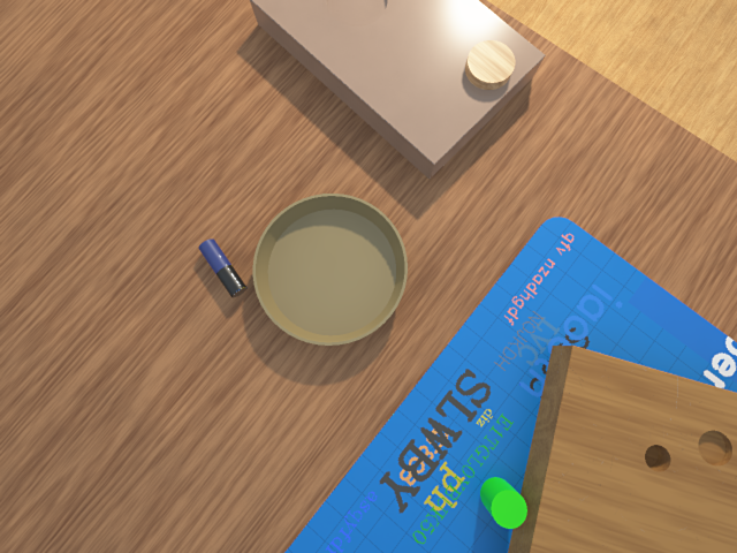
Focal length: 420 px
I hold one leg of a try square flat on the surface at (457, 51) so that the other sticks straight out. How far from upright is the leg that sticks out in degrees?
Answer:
0
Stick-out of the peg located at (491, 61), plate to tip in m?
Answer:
0.010
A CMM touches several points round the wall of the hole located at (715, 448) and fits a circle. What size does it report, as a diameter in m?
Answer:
0.023
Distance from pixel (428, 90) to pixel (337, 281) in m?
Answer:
0.173
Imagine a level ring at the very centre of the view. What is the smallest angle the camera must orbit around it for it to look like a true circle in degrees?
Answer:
10
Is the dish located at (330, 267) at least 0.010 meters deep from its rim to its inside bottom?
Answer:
yes
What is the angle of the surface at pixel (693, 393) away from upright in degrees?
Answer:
90
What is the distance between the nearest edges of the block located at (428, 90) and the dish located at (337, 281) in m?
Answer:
0.055
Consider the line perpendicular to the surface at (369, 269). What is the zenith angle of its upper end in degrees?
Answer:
0
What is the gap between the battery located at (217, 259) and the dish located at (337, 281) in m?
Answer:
0.013
